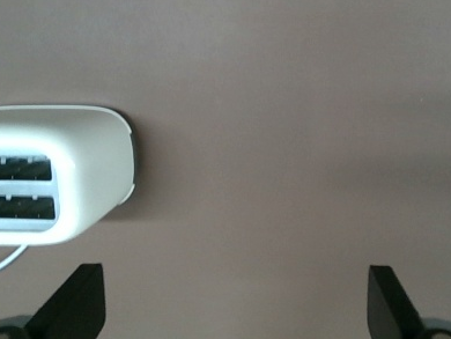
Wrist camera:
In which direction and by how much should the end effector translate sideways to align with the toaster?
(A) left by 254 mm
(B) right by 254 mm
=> (A) left by 254 mm
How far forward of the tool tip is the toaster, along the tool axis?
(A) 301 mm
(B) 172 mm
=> (A) 301 mm
